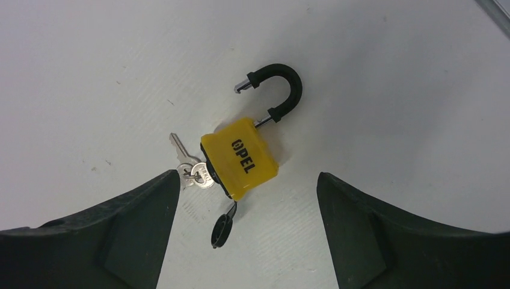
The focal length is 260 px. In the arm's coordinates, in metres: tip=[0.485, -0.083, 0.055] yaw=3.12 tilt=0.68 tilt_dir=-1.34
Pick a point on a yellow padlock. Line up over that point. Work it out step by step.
Yellow padlock: pixel (239, 161)
Spot straight below the gripper: (254, 165)
Error right in the image ≈ -0.009 m
Error up in the image ≈ 0.002 m
Image right, in the arm's axes = (cos(yaw), sin(yaw)) = (cos(3.12), sin(3.12)) = (-1.000, 0.022)
Image up, in the arm's axes = (-sin(yaw), cos(yaw)) = (-0.022, -1.000)
Move = error right * image right + error up * image up = -0.009 * (-1.000, 0.022) + 0.002 * (-0.022, -1.000) = (0.009, -0.002) m
New position = tip + move = (0.485, -0.083) + (0.009, -0.002) = (0.494, -0.085) m
Length of the move = sqrt(0.009^2 + (-0.002)^2) = 0.009 m
Lined up to begin with (within 0.02 m)? 0.009 < 0.02, so yes
